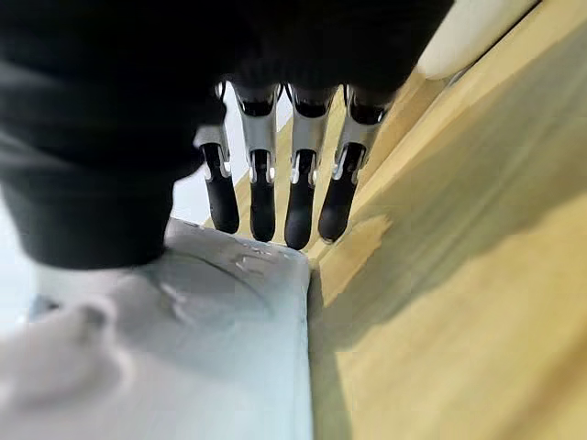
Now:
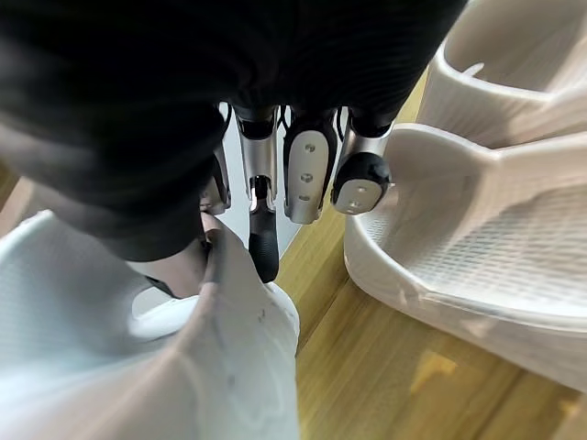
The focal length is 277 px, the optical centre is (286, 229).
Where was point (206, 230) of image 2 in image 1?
on the gripper
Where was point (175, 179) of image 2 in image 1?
on the gripper
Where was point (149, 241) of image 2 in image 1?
on the gripper
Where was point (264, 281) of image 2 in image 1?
on the gripper
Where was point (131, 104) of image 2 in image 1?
on the gripper
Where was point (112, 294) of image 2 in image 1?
out of view
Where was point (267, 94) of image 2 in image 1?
on the gripper
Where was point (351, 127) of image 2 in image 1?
on the gripper
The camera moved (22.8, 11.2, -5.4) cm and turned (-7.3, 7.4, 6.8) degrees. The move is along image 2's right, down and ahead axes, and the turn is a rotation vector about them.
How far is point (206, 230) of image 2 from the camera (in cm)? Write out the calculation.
Match in image 1: it moves with the camera, so can't triangulate
Depth by eye ≈ 9.3 cm
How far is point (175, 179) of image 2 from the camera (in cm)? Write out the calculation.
Match in image 1: it moves with the camera, so can't triangulate
Depth by eye ≈ 5.5 cm
